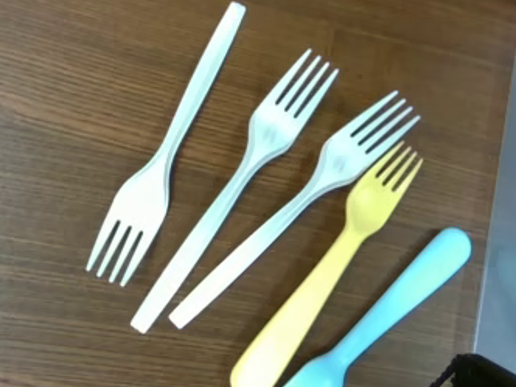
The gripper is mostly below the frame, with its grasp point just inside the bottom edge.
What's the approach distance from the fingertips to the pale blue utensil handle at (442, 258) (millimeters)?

around 163mm

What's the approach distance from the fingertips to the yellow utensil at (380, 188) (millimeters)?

around 182mm

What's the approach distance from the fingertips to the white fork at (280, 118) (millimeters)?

around 195mm

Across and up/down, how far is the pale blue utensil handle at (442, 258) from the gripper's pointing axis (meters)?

right: 0.13m / down: 0.08m

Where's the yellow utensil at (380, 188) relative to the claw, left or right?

right

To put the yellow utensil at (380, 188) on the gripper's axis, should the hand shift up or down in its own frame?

down

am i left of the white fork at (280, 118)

yes

